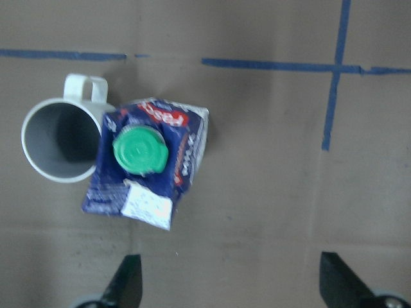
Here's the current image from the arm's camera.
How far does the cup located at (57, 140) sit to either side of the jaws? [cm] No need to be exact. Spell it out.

eighteen centimetres to the left

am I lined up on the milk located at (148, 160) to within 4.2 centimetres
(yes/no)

no

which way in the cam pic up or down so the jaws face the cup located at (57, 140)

up

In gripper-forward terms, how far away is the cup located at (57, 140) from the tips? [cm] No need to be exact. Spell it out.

nineteen centimetres

